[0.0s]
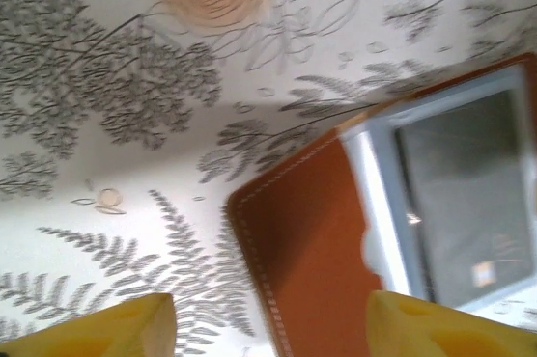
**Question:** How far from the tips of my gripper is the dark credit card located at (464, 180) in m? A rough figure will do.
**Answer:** 0.10m

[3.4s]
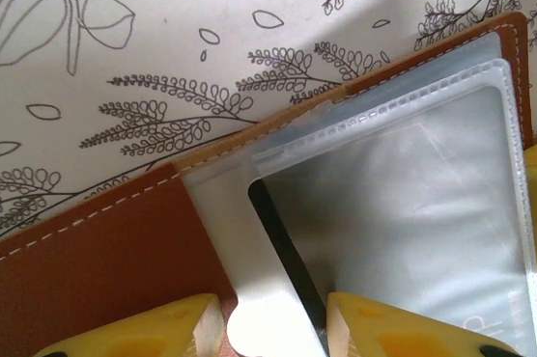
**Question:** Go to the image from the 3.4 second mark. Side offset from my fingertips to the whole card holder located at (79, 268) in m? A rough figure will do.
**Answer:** 0.04m left

